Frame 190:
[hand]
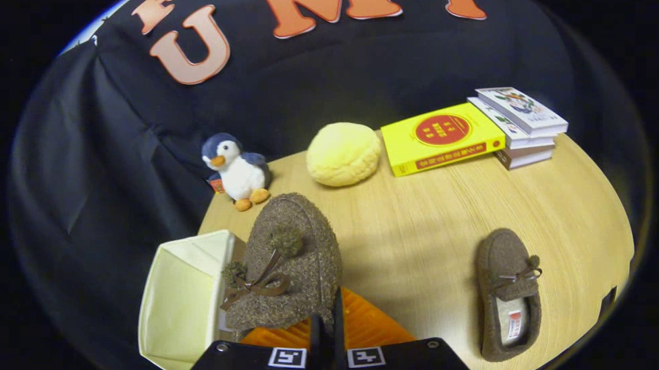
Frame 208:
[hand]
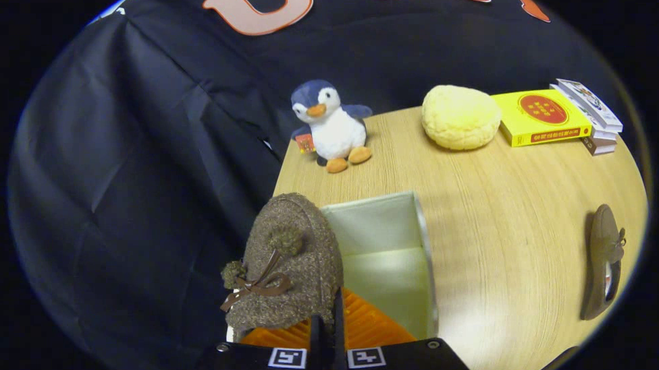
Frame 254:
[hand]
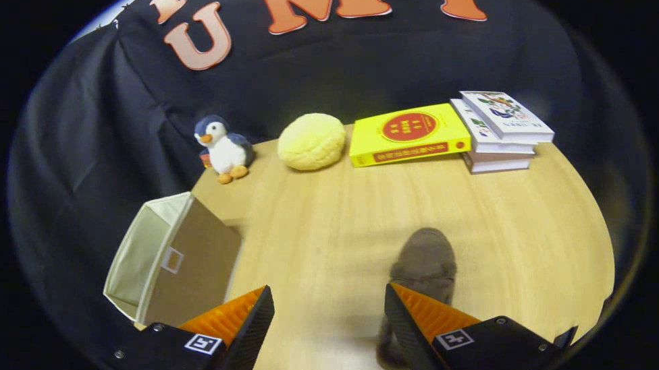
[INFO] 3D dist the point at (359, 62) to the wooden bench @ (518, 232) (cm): 61.5
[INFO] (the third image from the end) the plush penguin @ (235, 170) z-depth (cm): 52.1
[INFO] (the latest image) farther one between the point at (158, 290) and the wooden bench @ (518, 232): wooden bench @ (518, 232)
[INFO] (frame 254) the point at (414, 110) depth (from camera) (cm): 52.3
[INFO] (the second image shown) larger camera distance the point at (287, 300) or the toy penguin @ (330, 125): toy penguin @ (330, 125)
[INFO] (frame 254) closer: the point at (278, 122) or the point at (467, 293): point at (467, 293)
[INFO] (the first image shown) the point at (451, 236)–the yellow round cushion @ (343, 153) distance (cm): 27.0
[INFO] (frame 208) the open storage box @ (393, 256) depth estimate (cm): 31.1
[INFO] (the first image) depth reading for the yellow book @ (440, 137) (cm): 43.5
